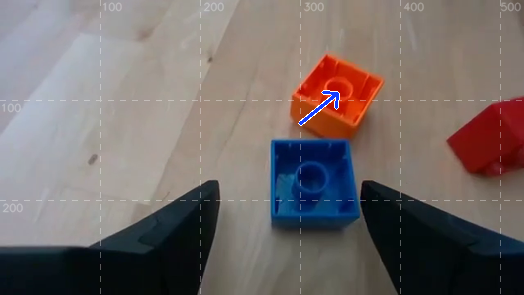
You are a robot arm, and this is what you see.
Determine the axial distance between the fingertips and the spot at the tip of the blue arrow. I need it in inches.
1.3 inches
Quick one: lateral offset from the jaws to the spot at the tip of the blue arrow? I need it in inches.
Right: 1.0 inches
